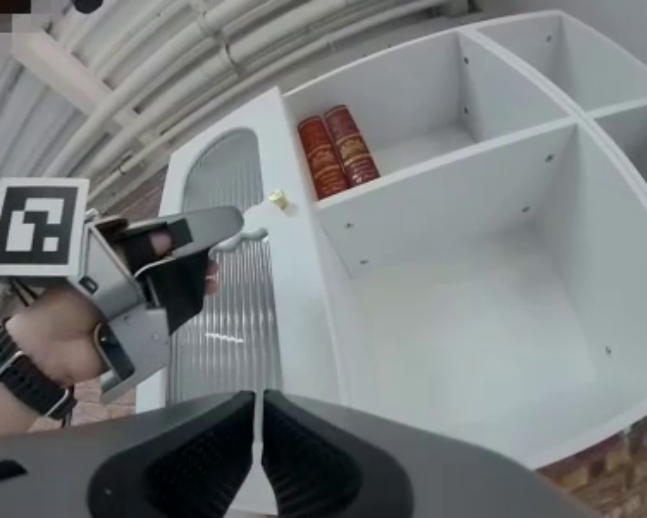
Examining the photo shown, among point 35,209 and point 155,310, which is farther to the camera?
point 155,310

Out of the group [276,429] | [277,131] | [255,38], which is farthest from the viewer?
[255,38]

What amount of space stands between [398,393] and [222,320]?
320mm

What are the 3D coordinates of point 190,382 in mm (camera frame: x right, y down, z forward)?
(-163, 159, 278)

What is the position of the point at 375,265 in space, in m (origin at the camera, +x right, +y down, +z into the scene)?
(0.100, 0.013, 0.502)

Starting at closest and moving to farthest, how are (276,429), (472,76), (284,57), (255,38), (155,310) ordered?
1. (276,429)
2. (155,310)
3. (472,76)
4. (255,38)
5. (284,57)

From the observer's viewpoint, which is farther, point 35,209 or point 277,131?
point 277,131

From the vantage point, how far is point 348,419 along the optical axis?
83mm

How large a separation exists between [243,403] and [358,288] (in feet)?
1.412

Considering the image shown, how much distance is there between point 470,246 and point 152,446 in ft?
1.782

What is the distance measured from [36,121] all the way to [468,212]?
7.304 ft

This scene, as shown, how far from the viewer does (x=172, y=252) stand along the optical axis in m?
0.166

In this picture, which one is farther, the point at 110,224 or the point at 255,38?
the point at 255,38

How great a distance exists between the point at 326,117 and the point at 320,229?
0.967ft

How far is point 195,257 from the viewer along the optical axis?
20.2 cm

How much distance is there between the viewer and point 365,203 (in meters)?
0.341

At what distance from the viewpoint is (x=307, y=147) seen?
0.465m

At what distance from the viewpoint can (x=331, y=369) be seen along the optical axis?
23.5 cm

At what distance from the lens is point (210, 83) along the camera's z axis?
0.914 m

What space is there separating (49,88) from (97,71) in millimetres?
360

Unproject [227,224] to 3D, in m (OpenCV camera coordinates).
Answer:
(-0.078, -0.029, 0.203)

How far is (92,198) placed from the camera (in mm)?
1162

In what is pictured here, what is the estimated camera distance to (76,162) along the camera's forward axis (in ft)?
3.442
